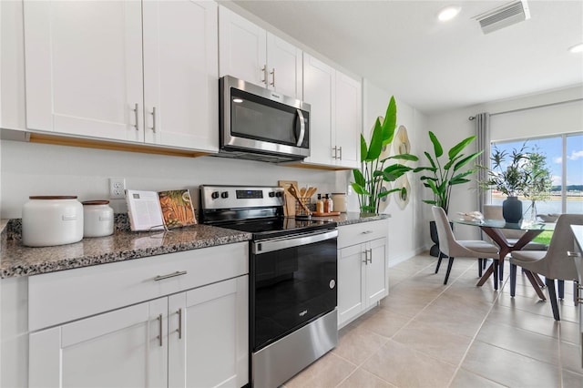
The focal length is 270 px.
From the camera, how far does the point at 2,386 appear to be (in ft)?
2.85

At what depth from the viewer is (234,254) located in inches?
55.8

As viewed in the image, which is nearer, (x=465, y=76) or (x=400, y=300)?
(x=400, y=300)

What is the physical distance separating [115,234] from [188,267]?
1.80 feet

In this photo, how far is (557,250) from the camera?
2330 mm

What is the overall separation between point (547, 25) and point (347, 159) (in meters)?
2.14

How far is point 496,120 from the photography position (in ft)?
15.4

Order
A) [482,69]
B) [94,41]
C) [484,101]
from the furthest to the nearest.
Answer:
1. [484,101]
2. [482,69]
3. [94,41]

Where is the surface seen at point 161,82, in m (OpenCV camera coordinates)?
(-0.70, -0.61, 1.49)

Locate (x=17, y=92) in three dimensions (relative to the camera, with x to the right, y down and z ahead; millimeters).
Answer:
(-1093, -405, 1097)

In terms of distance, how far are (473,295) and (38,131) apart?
12.5 ft

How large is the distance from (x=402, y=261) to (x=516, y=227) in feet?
6.03

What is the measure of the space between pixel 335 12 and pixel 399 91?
89.3 inches

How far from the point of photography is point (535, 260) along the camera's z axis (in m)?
2.55

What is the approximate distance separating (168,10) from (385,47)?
222 centimetres

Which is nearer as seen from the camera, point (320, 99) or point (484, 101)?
point (320, 99)

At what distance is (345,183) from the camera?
10.8ft

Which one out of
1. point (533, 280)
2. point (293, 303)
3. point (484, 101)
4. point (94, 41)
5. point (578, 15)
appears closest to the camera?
point (94, 41)

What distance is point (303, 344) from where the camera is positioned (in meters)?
1.75

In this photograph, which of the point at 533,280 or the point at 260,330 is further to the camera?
the point at 533,280

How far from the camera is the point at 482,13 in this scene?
2311mm

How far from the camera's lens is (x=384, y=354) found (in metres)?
1.92

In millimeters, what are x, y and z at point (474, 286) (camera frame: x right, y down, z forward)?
(2171, 1099, 3266)
